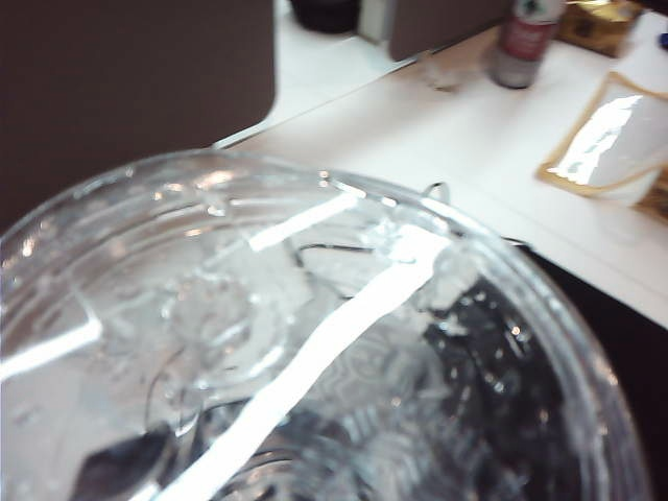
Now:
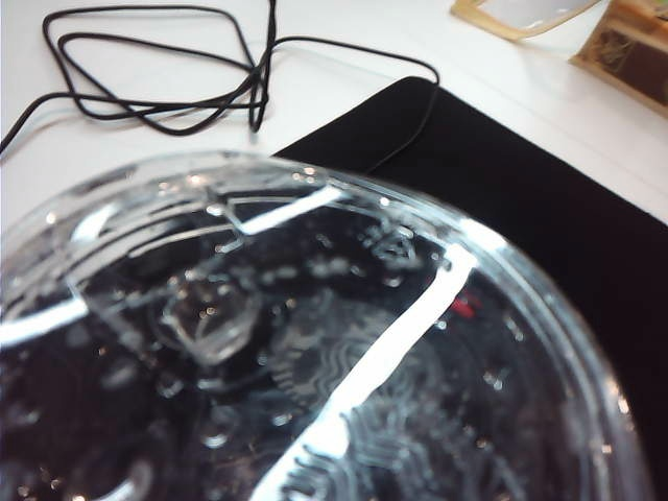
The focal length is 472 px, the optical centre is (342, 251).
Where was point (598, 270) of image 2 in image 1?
[655, 390]
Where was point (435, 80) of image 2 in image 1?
[530, 243]
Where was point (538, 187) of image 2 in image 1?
[611, 328]
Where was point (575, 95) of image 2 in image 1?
[637, 239]
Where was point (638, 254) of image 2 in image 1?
out of view
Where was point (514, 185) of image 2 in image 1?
[594, 328]
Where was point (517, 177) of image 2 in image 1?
[596, 321]
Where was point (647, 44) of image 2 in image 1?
out of view
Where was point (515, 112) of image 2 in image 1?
[590, 262]
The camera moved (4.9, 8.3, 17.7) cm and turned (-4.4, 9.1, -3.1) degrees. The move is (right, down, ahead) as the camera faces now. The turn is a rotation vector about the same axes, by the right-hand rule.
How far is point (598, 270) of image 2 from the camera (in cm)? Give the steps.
Match in image 1: (655, 390)
Lens distortion: small
Corrected for the turn = (655, 390) rotated by (4.4, -9.1, 3.1) degrees = (546, 355)
Parallax in y = 355 - 270 = 85 px
Pixels from centre = 355 - 251 = 104 px
Depth = (focal length · move down - pixels from centre · move ahead) / parallax = (472 · 8.3 - 104 · 17.7) / 85 = (3917.6 - 1840.8) / 85 = 2076.8 / 85 = 24.4 cm
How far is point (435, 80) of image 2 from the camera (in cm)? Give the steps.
Match in image 1: (530, 243)
Lens distortion: small
Corrected for the turn = (530, 243) rotated by (4.4, -9.1, 3.1) degrees = (449, 216)
Parallax in y = 216 - 80 = 136 px
Pixels from centre = 216 - 251 = -35 px
Depth = (focal length · move down - pixels from centre · move ahead) / parallax = (472 · 8.3 - (-35) · 17.7) / 136 = (3917.6 - (-619.5)) / 136 = 4537.1 / 136 = 33.4 cm
